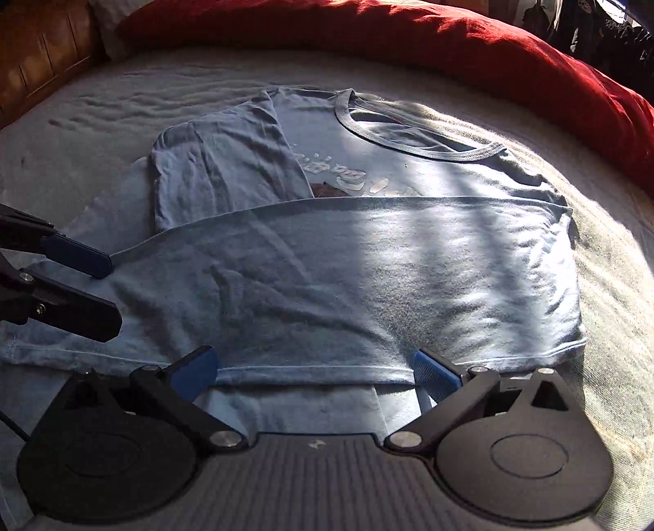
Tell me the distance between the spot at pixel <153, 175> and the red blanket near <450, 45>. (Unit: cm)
About 49.7 centimeters apart.

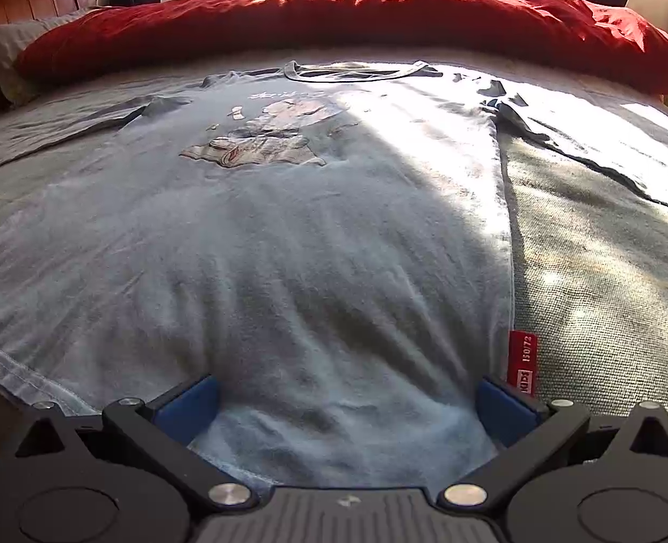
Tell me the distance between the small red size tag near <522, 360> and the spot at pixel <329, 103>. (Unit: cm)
About 30.3 centimeters apart.

